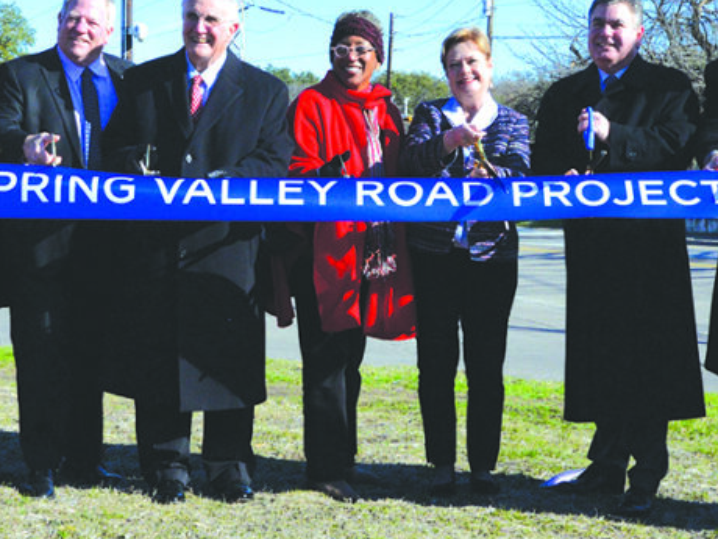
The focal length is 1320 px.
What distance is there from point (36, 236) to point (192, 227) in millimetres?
603

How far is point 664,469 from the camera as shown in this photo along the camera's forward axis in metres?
5.23

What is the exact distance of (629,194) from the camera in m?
5.13

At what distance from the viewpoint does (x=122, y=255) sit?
17.0 ft

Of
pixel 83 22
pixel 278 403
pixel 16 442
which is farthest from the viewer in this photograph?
pixel 278 403

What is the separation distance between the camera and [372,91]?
17.8 feet

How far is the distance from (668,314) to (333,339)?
1317 millimetres

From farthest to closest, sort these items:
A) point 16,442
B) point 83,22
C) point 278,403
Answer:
point 278,403, point 16,442, point 83,22

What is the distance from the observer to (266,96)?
17.4 ft

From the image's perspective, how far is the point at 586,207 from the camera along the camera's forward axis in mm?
5165

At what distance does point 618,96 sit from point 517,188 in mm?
596

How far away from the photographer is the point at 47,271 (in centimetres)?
508

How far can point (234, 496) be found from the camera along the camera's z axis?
5.12 metres

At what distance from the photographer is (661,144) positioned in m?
5.28

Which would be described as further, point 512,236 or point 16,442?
point 16,442

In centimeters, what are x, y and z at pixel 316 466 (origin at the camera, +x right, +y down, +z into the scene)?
(-17, 78, 528)

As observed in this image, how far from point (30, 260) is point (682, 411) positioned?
8.53 ft

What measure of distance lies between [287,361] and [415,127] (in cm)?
452

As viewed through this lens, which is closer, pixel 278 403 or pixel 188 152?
pixel 188 152

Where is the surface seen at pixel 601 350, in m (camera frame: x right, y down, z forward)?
(0.95, 0.32, 5.26)

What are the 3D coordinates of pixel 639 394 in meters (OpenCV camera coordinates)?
(1.08, 0.48, 5.23)

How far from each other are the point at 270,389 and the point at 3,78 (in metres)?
3.49

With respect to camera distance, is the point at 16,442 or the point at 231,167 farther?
the point at 16,442
